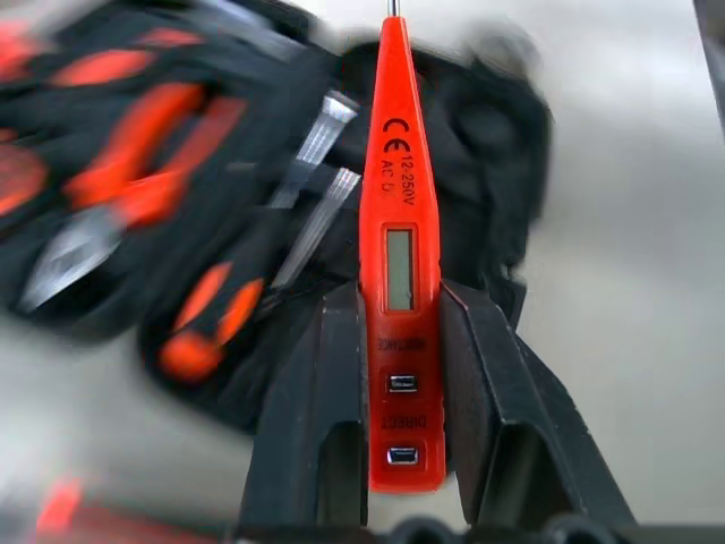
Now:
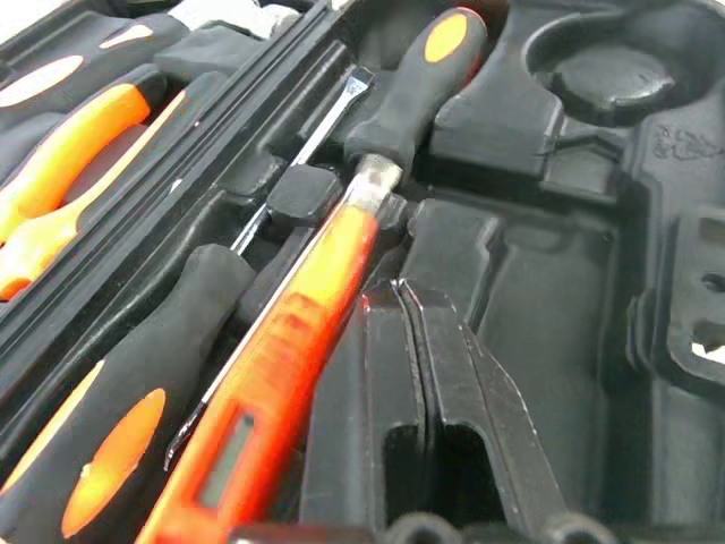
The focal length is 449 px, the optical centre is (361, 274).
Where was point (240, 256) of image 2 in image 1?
[284, 213]
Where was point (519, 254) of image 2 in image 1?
hidden
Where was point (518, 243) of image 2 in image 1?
hidden
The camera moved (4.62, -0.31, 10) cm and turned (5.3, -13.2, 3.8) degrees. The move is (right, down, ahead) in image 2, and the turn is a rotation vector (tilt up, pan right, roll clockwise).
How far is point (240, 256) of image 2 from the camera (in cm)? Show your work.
Same point in image 1: (284, 213)
Lens distortion: small
Without the rotation = (284, 213) rotated by (-5.3, 13.2, -3.8) degrees = (386, 257)
Parallax in x = 386 - 240 = 146 px
Pixels from centre = 386 - 361 = 25 px
Depth = (focal length × move right - pixels from centre × move ahead) / parallax = (449 × 4.62 - 25 × 10) / 146 = (2074.38 - 250) / 146 = 1824.38 / 146 = 12.5 cm
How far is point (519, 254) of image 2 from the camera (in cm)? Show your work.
Same point in image 1: hidden, so can't triangulate
Depth ≈ 12.8 cm
